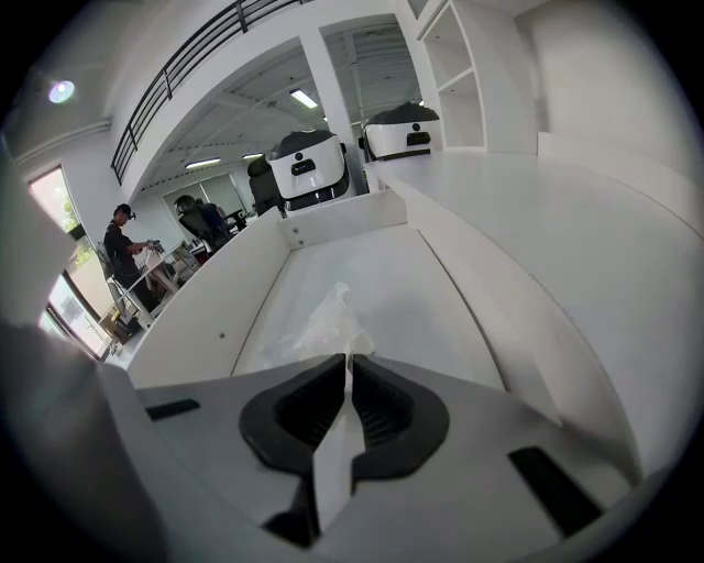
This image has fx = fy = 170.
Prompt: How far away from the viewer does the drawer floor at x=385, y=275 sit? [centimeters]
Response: 23.4 cm

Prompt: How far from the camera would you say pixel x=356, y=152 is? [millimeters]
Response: 1411 mm

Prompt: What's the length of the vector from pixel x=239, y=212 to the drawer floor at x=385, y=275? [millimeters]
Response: 1930 mm

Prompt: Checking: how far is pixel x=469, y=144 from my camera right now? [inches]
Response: 18.5 in

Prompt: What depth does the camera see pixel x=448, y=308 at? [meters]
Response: 0.164 m

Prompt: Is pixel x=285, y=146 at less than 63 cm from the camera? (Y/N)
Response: N

